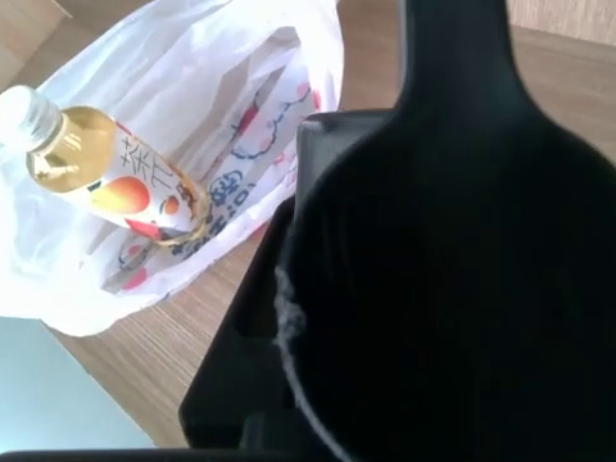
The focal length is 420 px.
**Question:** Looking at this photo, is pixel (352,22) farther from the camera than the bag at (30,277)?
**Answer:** yes

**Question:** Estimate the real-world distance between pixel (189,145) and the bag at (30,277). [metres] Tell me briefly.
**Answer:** Straight-line distance, pixel (189,145) to the bag at (30,277): 0.189 metres.

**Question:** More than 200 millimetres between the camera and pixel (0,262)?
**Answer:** yes

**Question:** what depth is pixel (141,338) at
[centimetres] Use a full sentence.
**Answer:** The camera is separated from pixel (141,338) by 39.2 centimetres.

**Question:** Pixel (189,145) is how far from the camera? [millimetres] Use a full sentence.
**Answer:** In camera coordinates, pixel (189,145) has a depth of 451 millimetres.

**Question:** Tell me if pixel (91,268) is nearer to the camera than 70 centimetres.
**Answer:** yes

